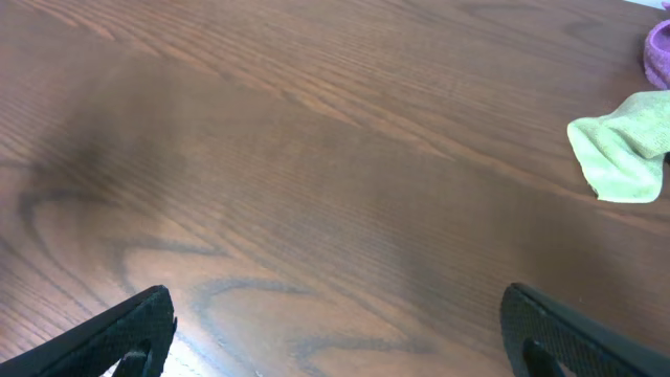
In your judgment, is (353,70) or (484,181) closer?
(484,181)

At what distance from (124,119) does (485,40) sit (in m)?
0.446

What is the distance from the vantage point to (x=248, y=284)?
0.974 feet

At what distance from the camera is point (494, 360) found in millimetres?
268

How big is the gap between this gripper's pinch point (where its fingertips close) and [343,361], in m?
0.203

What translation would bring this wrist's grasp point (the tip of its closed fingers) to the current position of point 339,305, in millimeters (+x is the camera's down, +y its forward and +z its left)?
(66, 194, -7)

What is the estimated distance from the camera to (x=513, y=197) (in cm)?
33.2

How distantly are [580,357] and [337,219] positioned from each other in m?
0.261

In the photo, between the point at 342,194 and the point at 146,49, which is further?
the point at 146,49

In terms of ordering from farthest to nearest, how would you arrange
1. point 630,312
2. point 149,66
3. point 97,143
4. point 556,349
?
point 149,66 → point 97,143 → point 630,312 → point 556,349

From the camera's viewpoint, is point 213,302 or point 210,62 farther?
point 210,62

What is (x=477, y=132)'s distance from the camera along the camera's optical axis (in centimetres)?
36.7

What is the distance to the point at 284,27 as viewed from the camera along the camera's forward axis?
1.454ft

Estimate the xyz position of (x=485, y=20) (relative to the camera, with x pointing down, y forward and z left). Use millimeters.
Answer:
(-222, 448, -204)

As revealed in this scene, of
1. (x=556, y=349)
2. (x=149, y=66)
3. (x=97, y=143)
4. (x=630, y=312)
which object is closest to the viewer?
(x=556, y=349)

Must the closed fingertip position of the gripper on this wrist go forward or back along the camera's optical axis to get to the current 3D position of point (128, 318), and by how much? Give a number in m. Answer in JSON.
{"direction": "back", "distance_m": 0.019}

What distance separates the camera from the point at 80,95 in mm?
394

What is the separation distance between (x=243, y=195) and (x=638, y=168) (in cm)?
38.2

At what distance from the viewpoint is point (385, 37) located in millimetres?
434

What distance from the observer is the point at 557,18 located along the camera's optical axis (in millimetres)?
449

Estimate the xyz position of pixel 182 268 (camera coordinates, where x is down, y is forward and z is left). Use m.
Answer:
(0.073, 0.303, 0.134)

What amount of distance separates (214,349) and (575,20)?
0.575m

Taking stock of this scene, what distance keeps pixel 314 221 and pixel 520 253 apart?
7.51 inches

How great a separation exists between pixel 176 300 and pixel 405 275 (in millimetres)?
200

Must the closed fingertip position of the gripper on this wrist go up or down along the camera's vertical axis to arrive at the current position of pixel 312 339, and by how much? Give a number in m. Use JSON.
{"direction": "down", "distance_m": 0.090}

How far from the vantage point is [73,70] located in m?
0.412

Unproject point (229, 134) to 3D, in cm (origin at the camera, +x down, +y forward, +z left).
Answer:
(-5.7, 36.8, 11.1)
